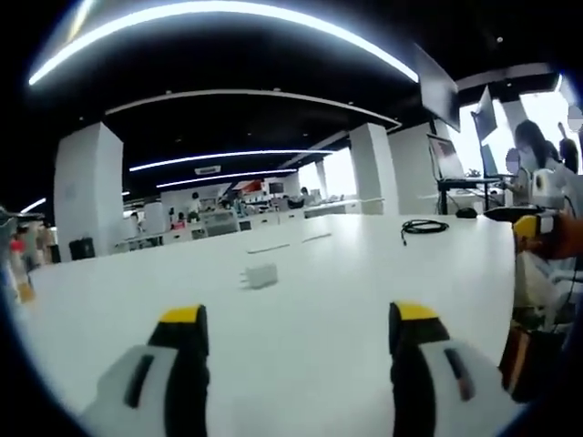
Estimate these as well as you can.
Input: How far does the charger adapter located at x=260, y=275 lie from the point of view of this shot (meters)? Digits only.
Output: 0.309
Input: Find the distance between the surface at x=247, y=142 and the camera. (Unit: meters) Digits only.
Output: 4.589
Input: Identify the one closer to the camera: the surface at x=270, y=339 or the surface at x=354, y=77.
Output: surface at x=270, y=339
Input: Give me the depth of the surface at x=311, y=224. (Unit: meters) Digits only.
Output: 1.028
